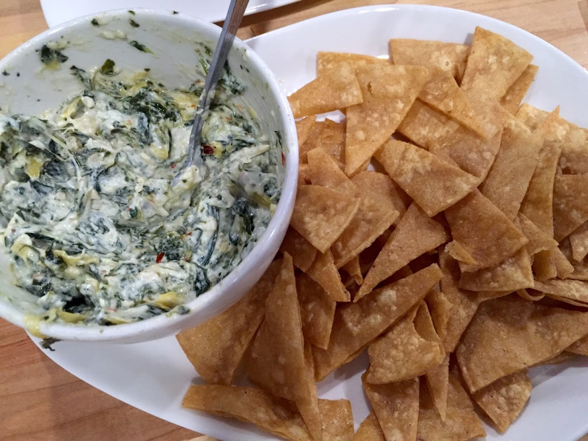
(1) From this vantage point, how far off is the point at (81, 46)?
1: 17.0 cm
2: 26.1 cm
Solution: 2
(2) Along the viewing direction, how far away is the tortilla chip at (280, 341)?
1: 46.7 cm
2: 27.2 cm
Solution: 2
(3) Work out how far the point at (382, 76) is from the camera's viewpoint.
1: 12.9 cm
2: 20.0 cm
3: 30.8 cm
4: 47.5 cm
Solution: 3
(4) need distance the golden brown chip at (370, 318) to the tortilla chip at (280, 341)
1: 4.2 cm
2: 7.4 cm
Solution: 1
